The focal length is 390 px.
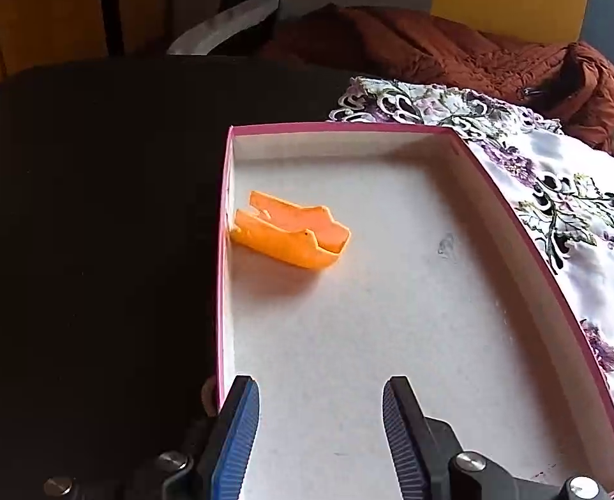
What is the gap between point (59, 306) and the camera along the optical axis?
0.211m

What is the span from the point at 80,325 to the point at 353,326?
161 millimetres

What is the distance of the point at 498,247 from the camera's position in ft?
0.825

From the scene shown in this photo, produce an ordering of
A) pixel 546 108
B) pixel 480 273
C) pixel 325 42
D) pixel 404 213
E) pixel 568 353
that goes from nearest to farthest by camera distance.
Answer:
pixel 568 353, pixel 480 273, pixel 404 213, pixel 546 108, pixel 325 42

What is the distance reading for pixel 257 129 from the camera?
295mm

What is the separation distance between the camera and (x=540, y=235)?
27.7cm

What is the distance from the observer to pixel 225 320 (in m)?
0.186

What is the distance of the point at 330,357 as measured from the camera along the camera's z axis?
0.639ft

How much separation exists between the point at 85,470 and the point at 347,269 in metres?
0.185

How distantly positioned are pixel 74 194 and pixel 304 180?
19.2 cm

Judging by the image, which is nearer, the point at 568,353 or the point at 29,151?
the point at 568,353

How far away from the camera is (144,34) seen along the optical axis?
41.69 inches

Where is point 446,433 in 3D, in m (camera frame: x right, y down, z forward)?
(0.033, 0.043, 0.081)

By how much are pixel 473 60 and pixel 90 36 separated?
3.181 ft

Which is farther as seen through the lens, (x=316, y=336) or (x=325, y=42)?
(x=325, y=42)

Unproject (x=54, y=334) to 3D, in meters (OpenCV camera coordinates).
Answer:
(-0.153, 0.047, 0.197)

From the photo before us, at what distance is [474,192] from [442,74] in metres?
0.394

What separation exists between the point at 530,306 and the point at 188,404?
20.7cm

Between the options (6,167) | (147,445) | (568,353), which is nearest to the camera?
(147,445)

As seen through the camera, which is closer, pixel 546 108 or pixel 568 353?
pixel 568 353

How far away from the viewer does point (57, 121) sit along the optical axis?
376 mm

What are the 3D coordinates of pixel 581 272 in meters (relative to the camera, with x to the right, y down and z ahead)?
(0.217, 0.014, 0.256)

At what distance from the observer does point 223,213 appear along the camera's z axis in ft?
0.736
